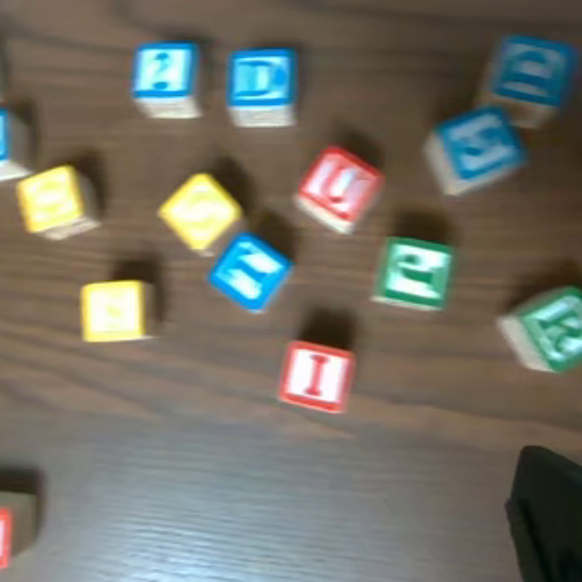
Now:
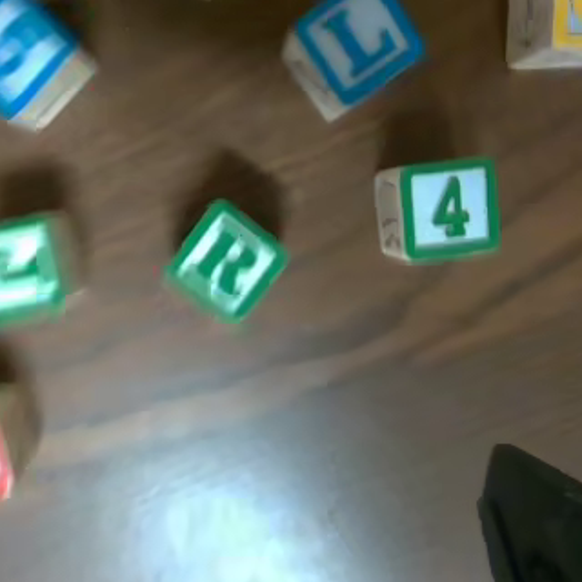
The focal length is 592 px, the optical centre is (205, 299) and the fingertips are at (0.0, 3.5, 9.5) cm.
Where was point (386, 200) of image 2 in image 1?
out of view
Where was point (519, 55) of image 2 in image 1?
out of view
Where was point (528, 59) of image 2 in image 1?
out of view
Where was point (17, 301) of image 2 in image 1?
[409, 290]
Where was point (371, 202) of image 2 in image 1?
out of view
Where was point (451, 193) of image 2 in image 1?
out of view
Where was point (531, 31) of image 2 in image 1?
out of view
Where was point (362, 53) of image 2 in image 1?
out of view
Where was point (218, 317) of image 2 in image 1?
[537, 360]
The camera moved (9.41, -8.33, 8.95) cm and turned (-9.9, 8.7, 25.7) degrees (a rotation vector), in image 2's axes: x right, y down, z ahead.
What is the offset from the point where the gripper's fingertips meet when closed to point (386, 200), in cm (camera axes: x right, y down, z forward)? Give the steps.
In image 1: out of view, so can't triangulate
Estimated depth ≈ 20.0 cm
Right of the camera = (x − centre x) × depth / focal length = (386 − 205) × 20.0 / 592 = 6.1 cm
Down from the camera = (y − centre y) × depth / focal length = (200 − 299) × 20.0 / 592 = -3.3 cm
Offset = (right, down, depth) − fingertips = (6.1, -3.3, 20.0) − (0.0, 3.5, 9.5) = (6.1, -6.8, 10.5) cm
Between the fingers? no
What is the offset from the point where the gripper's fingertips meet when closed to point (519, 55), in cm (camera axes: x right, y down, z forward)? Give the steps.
In image 1: out of view, so can't triangulate
Estimated depth ≈ 19.5 cm
Right of the camera ≈ 10.5 cm
Down from the camera ≈ -8.1 cm
Offset = (right, down, depth) − fingertips = (10.5, -8.1, 19.5) − (0.0, 3.5, 9.5) = (10.5, -11.6, 10.0) cm
Between the fingers? no
